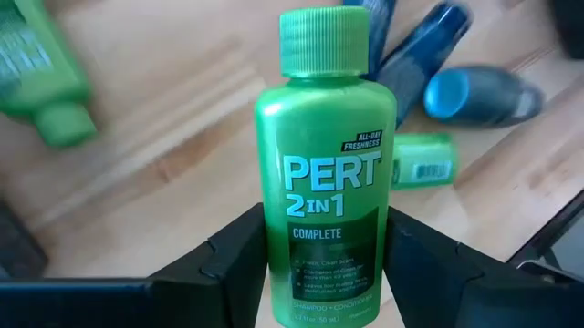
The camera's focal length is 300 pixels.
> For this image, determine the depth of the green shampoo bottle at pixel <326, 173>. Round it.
3in
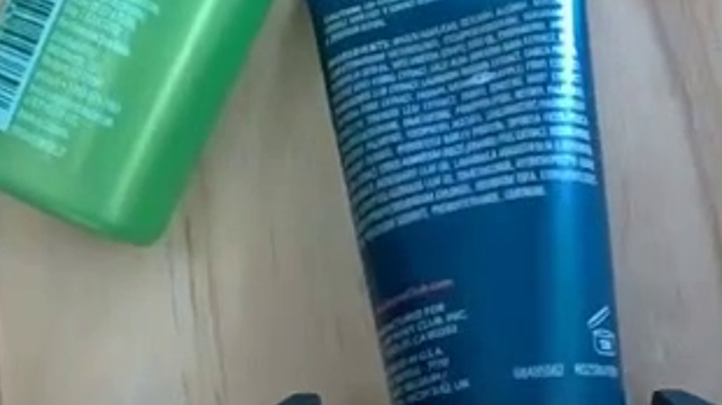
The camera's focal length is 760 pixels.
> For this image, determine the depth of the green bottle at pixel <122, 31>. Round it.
5in
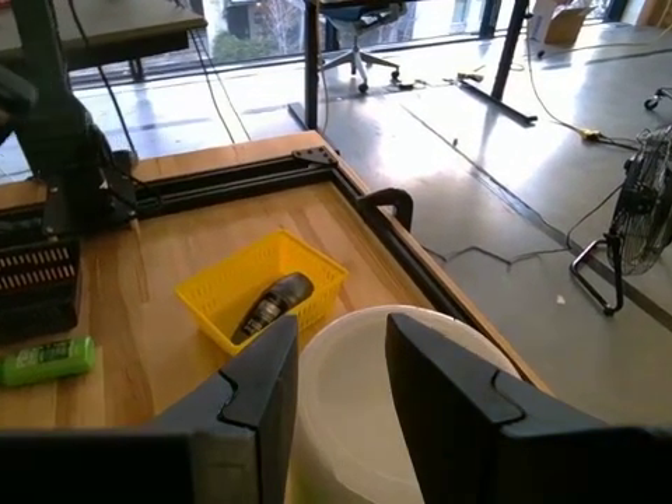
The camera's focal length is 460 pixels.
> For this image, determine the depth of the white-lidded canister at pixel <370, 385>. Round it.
8in
